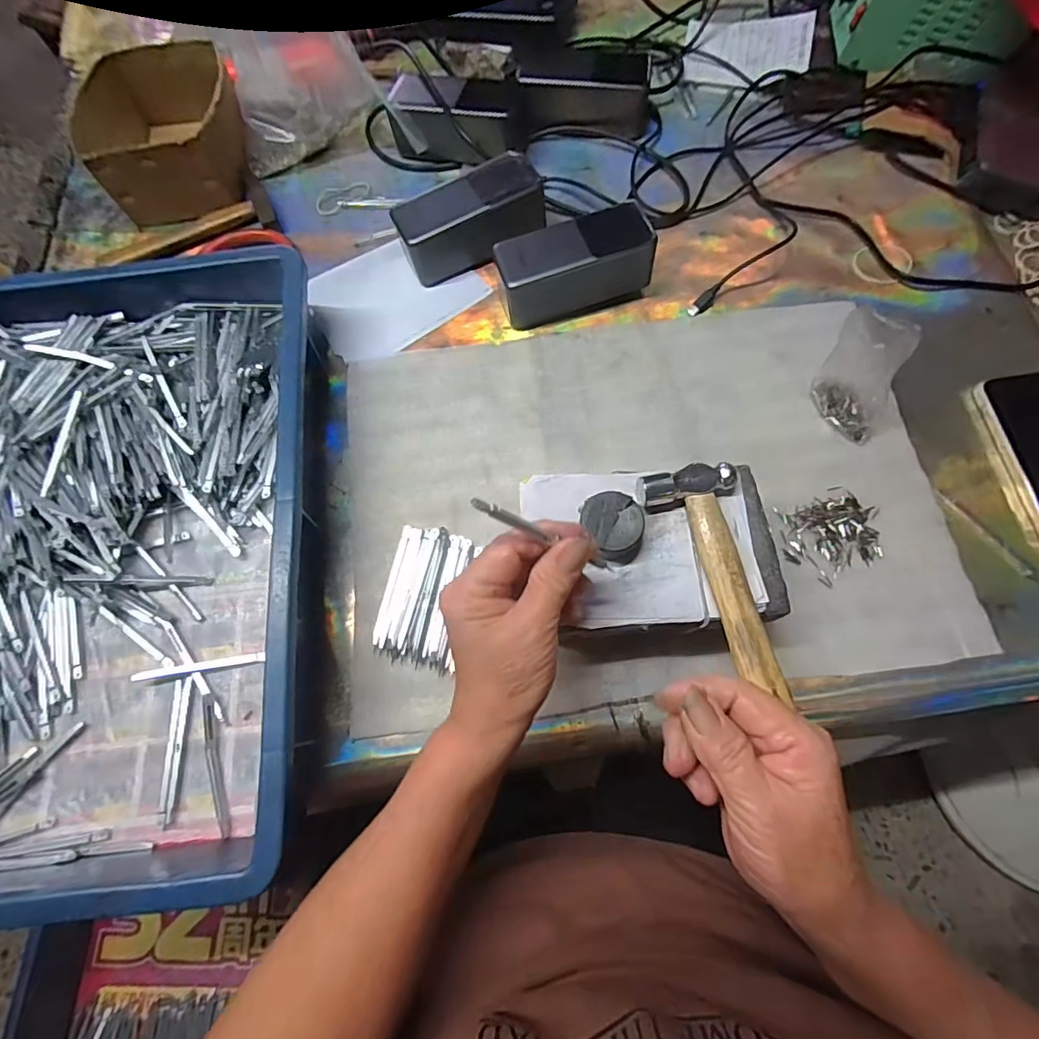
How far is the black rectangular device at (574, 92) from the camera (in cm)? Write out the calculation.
Opposite edges: (518, 85), (648, 92)
Actual span ~ 13.5 cm
Apparent span = sqrt((648 - 518)**2 + (92 - 85)**2) = 130 px
Focal length ~ 520 px
Depth = focal length * actual span / apparent span = 520 * 13.5 / 130 = 54.0 cm
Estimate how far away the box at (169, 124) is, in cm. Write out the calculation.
Opposite edges: (158, 44), (158, 226)
Actual span ~ 18.1 cm
Apparent span = 226 - 44 = 182 px
Depth = focal length * actual span / apparent span = 520 * 18.1 / 182 = 51.7 cm
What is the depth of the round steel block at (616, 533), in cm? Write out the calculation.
Opposite edges: (612, 491), (612, 563)
Actual span ~ 4.5 cm
Apparent span = 563 - 491 = 72 px
Depth = focal length * actual span / apparent span = 520 * 4.5 / 72 = 32.5 cm
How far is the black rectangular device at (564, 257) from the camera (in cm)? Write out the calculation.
Opposite edges: (500, 288), (656, 240)
Actual span ~ 14.1 cm
Apparent span = sqrt((656 - 500)**2 + (288 - 240)**2) = 163 px
Depth = focal length * actual span / apparent span = 520 * 14.1 / 163 = 45.0 cm
